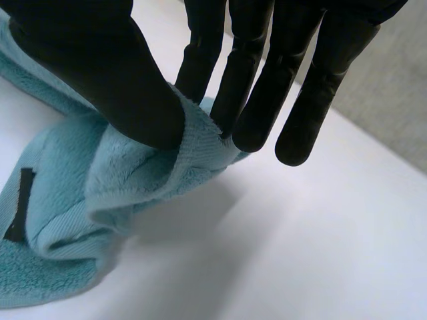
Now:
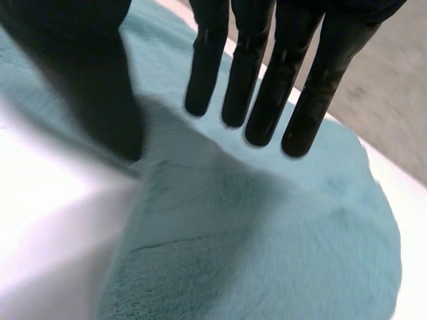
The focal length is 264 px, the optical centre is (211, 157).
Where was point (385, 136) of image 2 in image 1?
[366, 114]
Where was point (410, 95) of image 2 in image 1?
[386, 75]
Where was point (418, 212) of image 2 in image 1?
[384, 182]
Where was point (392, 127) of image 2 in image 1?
[371, 105]
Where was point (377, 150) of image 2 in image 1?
[359, 127]
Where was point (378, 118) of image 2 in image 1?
[359, 97]
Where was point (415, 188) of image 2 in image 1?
[390, 160]
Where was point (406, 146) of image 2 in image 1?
[384, 122]
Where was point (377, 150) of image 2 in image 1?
[360, 126]
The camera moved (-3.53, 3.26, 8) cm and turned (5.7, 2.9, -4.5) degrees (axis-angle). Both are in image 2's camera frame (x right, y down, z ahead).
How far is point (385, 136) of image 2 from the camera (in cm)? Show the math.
In image 1: (366, 114)
Lens distortion: small
With the camera's turn undone = (366, 114) rotated by (-5.7, -2.9, 4.5) degrees = (349, 153)
Shift in x = 349 - 385 = -36 px
Pixels from centre = 349 - 211 = 138 px
Depth = (focal length * move right - pixels from centre * move ahead) / shift = (264 * (-3.53) - 138 * 8) / (-36) = (-931.92 - 1104) / (-36) = -2035.92 / (-36) = 56.6 cm
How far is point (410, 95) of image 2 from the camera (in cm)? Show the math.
In image 1: (386, 75)
Lens distortion: small
With the camera's turn undone = (386, 75) rotated by (-5.7, -2.9, 4.5) degrees = (368, 118)
Shift in x = 368 - 410 = -42 px
Pixels from centre = 368 - 211 = 157 px
Depth = (focal length * move right - pixels from centre * move ahead) / shift = (264 * (-3.53) - 157 * 8) / (-42) = (-931.92 - 1256) / (-42) = -2187.92 / (-42) = 52.1 cm
